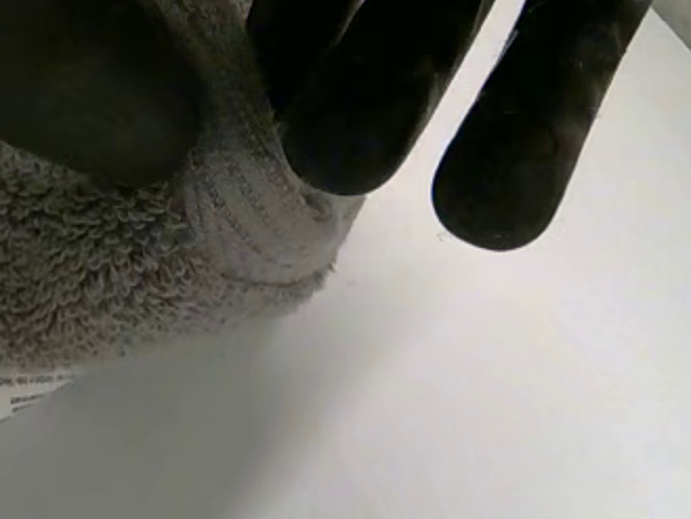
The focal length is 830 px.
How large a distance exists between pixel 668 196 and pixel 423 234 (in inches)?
8.51

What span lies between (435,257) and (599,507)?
0.093 metres

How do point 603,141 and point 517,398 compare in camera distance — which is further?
point 603,141

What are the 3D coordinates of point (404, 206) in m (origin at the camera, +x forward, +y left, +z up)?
(0.296, -0.020, 0.018)

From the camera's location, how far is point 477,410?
0.834ft

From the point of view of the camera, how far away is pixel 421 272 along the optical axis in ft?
0.915

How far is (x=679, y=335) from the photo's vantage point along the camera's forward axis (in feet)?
1.187

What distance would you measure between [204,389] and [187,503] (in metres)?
0.029

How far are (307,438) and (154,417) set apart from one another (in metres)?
0.043

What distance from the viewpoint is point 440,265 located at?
0.288 metres

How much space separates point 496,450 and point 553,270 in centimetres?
10.3

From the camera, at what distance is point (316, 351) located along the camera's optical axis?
0.756 ft

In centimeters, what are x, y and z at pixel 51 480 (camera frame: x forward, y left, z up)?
(16.6, 6.1, -4.6)

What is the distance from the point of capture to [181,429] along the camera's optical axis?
19.0 centimetres

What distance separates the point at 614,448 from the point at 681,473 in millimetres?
33

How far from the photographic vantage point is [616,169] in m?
0.434

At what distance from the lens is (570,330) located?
12.18 inches

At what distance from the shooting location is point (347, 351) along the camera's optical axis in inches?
9.35

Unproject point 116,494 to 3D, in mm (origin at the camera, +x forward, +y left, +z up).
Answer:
(173, 49, -50)
